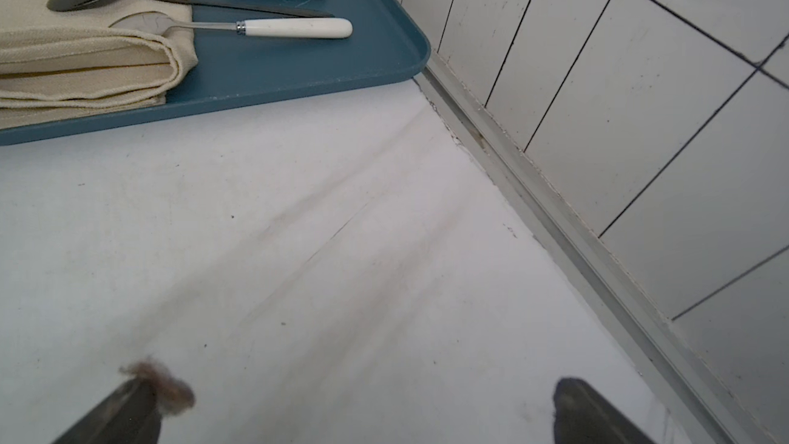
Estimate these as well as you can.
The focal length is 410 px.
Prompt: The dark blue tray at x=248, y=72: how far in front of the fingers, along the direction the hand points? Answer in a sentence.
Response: Counting only the direction the gripper points, the dark blue tray is ahead of the jaw tips by 22.5 cm.

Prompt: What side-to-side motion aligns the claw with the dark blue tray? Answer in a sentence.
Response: Seen from the wrist camera, the dark blue tray is offset from the fingertips by 8.2 cm to the left.

